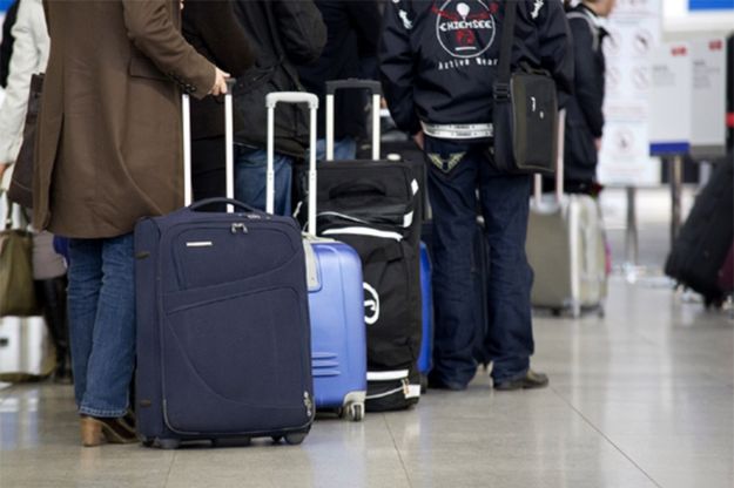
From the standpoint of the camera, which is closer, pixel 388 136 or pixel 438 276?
pixel 438 276

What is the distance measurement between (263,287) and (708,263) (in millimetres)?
7617

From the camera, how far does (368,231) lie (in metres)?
8.52

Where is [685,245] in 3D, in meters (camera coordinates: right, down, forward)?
(1.74, 0.01, 15.14)

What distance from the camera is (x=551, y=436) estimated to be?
780 cm

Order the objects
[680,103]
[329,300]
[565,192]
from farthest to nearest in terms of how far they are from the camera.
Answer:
[680,103] > [565,192] > [329,300]

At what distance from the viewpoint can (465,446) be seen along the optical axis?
7.53 metres

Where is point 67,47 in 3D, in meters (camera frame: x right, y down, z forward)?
(-0.81, -0.53, 7.47)

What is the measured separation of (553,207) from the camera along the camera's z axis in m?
14.2

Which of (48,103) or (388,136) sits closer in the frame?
(48,103)

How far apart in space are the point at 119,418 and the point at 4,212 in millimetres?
3012

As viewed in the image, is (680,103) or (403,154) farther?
(680,103)

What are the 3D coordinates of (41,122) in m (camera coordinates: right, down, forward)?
(-0.89, -0.33, 7.54)

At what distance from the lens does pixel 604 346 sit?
39.5ft

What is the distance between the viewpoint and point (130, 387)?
8.26m

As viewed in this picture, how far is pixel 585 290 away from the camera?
1439cm

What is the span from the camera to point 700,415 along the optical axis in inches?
335

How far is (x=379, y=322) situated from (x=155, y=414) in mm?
1439

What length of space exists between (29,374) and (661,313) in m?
5.25

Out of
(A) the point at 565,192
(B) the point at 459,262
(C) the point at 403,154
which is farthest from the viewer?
(A) the point at 565,192

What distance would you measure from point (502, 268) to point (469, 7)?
0.94 metres

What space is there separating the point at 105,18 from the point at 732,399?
281 centimetres

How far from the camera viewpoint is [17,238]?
980 cm
